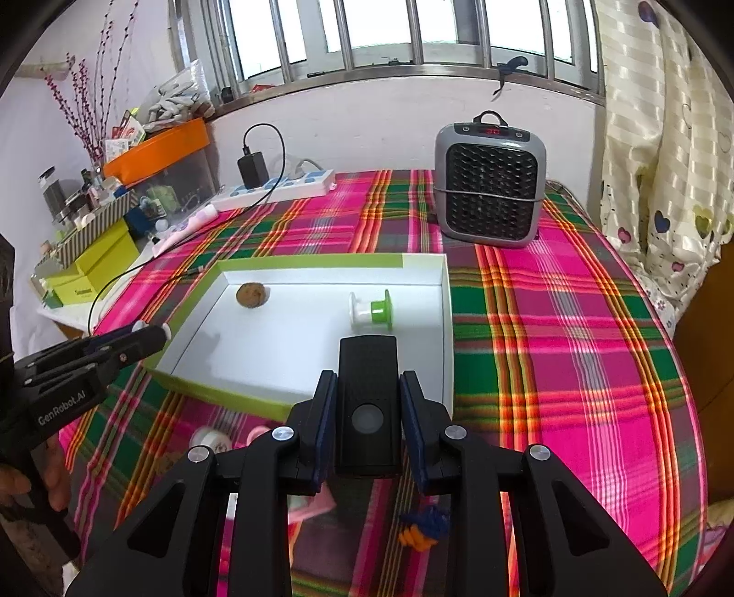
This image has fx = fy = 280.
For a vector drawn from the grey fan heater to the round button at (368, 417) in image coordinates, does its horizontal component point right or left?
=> left
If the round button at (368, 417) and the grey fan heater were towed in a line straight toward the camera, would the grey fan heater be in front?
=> no
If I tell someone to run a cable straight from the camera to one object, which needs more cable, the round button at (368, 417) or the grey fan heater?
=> the grey fan heater
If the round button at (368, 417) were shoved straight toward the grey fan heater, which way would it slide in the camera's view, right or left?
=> right
